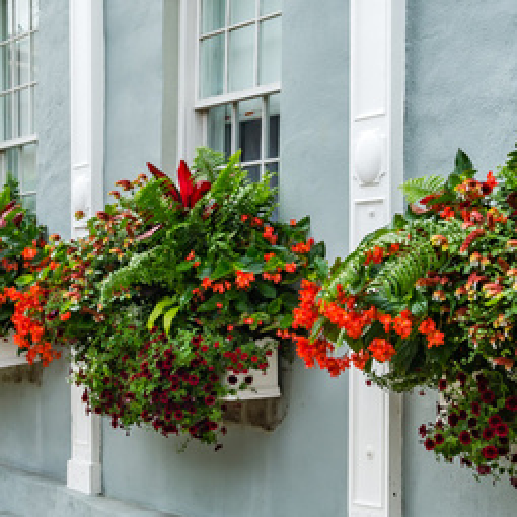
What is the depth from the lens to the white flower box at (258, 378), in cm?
559.4
